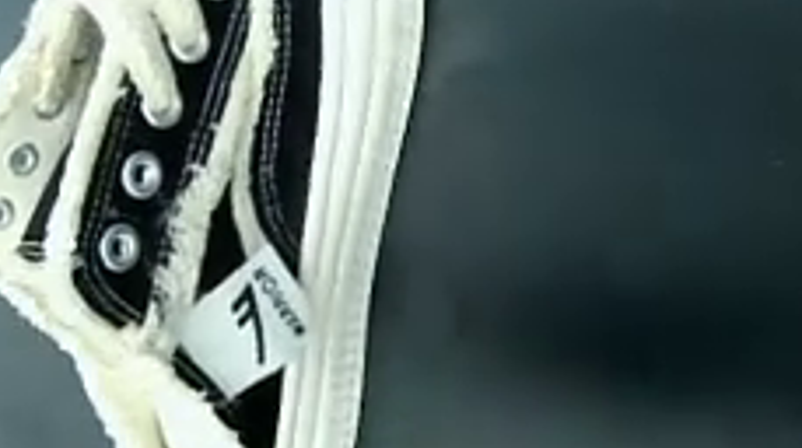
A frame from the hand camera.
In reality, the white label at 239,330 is 3.5cm wide.
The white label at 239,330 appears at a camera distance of 19.3cm.
